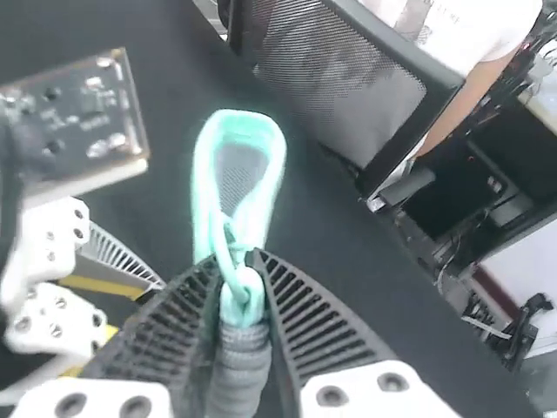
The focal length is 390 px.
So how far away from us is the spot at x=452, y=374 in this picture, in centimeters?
42.8 cm.
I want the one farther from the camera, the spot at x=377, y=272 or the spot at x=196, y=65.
The spot at x=196, y=65.
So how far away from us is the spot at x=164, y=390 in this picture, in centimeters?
7.4 cm.
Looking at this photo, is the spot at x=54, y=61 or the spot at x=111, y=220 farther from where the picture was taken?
The spot at x=54, y=61.
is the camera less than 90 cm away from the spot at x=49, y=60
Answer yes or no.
Yes.
